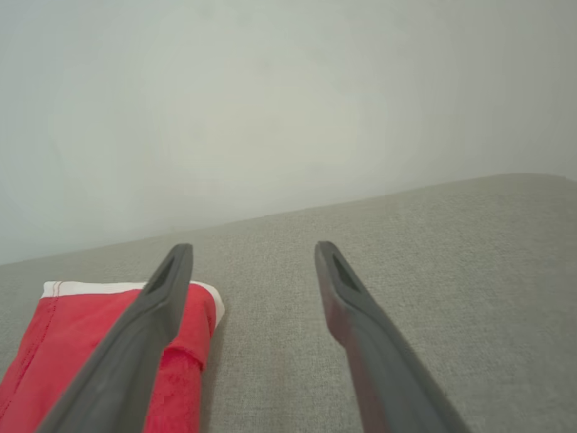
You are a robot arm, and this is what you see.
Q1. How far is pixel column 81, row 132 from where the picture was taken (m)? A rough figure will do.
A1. 0.52 m

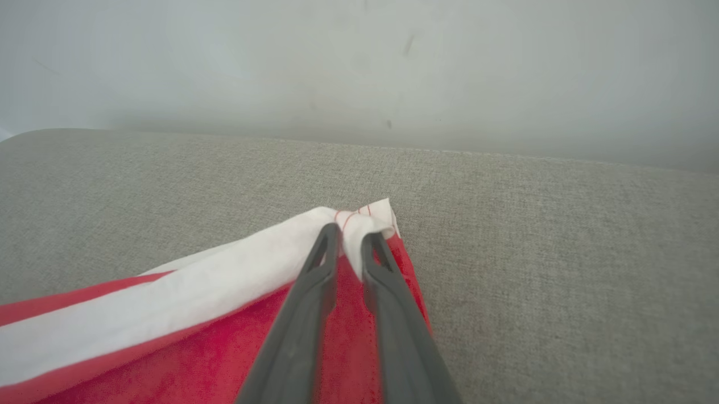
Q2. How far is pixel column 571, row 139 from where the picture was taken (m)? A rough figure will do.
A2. 0.26 m

